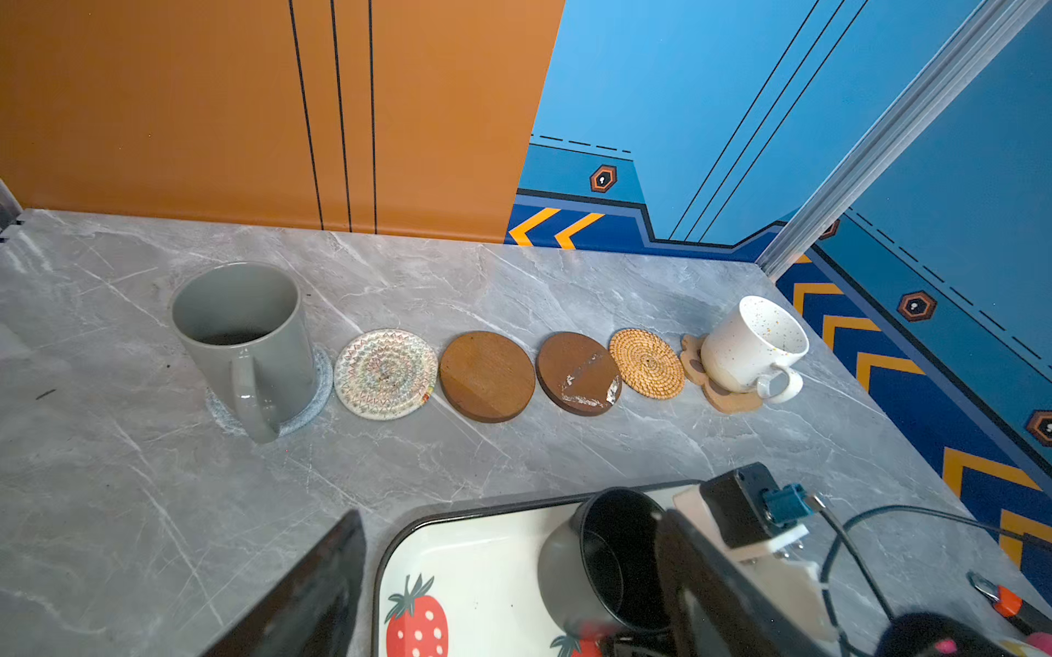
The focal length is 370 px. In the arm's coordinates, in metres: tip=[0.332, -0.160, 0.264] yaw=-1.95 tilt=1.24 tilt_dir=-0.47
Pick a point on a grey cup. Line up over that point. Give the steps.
Grey cup: at (235, 311)
Spot straight below the gripper: (419, 644)
Gap right in the image ≈ -0.187 m
Gap up in the image ≈ 0.189 m
Image right, in the arm's axes = (cos(yaw), sin(yaw)) = (cos(-1.95), sin(-1.95)) = (-0.370, -0.929)
Image up, in the arm's axes = (-sin(yaw), cos(yaw)) = (0.929, -0.370)
Move = gap right × image right + gap up × image up = -0.187 × (-0.370, -0.929) + 0.189 × (0.929, -0.370) = (0.245, 0.104) m
Target = tip + move = (0.332, -0.160) + (0.245, 0.104) = (0.577, -0.056) m
Length of the move = √(0.245² + 0.104²) = 0.266 m
Lined up already (within 0.02 m)? 0.266 ≥ 0.02, so no
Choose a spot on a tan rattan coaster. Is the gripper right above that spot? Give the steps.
Tan rattan coaster: at (648, 363)
Spot straight below the gripper: (419, 644)
Gap right in the image ≈ 0.257 m
Gap up in the image ≈ 0.278 m
Image right, in the arm's axes = (cos(yaw), sin(yaw)) = (cos(-1.95), sin(-1.95)) = (-0.370, -0.929)
Image up, in the arm's axes = (-sin(yaw), cos(yaw)) = (0.929, -0.370)
Move = gap right × image right + gap up × image up = 0.257 × (-0.370, -0.929) + 0.278 × (0.929, -0.370) = (0.163, -0.342) m
Target = tip + move = (0.332, -0.160) + (0.163, -0.342) = (0.495, -0.502) m
Length of the move = √(0.163² + (-0.342)²) = 0.379 m
Lined up (within 0.02 m)? 0.379 ≥ 0.02, so no
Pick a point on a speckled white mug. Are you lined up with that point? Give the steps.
Speckled white mug: at (758, 340)
Spot straight below the gripper: (419, 644)
Gap right in the image ≈ 0.341 m
Gap up in the image ≈ 0.255 m
Image right, in the arm's axes = (cos(yaw), sin(yaw)) = (cos(-1.95), sin(-1.95)) = (-0.370, -0.929)
Image up, in the arm's axes = (-sin(yaw), cos(yaw)) = (0.929, -0.370)
Move = gap right × image right + gap up × image up = 0.341 × (-0.370, -0.929) + 0.255 × (0.929, -0.370) = (0.111, -0.411) m
Target = tip + move = (0.332, -0.160) + (0.111, -0.411) = (0.443, -0.571) m
Length of the move = √(0.111² + (-0.411)²) = 0.426 m
Lined up (within 0.02 m)? 0.426 ≥ 0.02, so no
